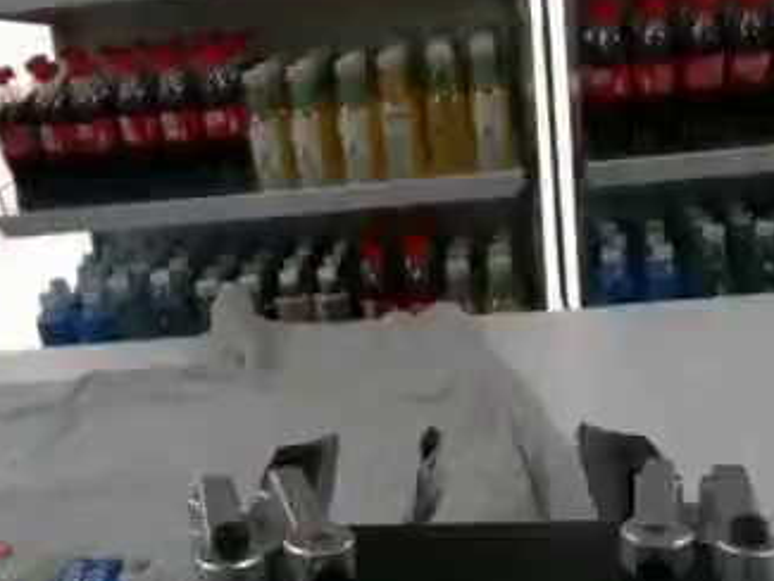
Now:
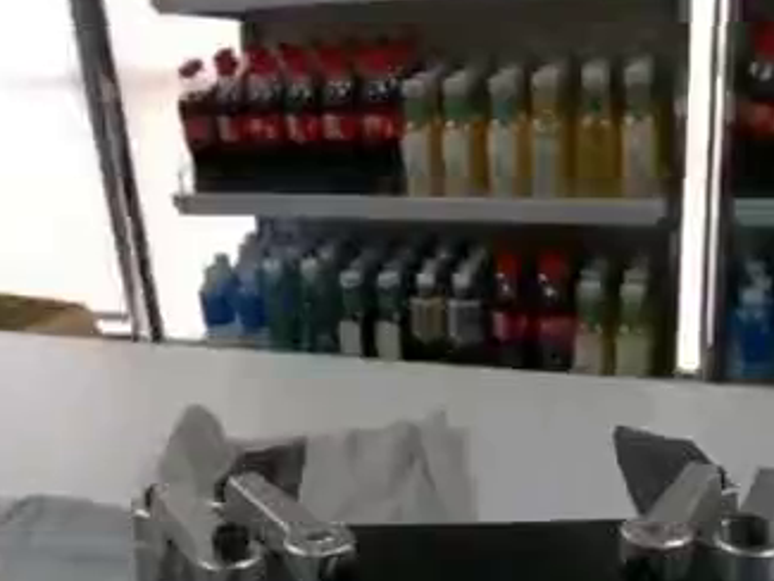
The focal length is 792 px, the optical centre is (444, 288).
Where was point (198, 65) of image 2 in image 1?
[9, 73]
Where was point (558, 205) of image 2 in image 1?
[418, 186]
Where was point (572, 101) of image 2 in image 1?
[419, 80]
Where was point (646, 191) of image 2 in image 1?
[502, 163]
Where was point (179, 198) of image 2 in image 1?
[2, 222]
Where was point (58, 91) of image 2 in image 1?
out of view
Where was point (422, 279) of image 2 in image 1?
[285, 278]
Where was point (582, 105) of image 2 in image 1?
[430, 83]
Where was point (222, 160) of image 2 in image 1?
[49, 174]
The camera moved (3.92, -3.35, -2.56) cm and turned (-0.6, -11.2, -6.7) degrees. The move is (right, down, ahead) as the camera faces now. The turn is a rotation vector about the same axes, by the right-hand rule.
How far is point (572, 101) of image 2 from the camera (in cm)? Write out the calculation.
Same point in image 1: (419, 80)
Lens distortion: small
Without the rotation = (419, 80) rotated by (0.6, 11.2, 6.7) degrees = (600, 75)
Disparity in x = 600 - 572 = 28 px
Pixels from centre = 600 - 444 = 156 px
Depth = (focal length * move right - pixels from centre * move ahead) / disparity = (792 * 3.92 - 156 * (-2.56)) / 28 = (3104.64 - (-399.36)) / 28 = 3504 / 28 = 125.1 cm
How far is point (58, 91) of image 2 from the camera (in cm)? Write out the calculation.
Same point in image 1: out of view, so can't triangulate
Estimated depth ~ 227.0 cm
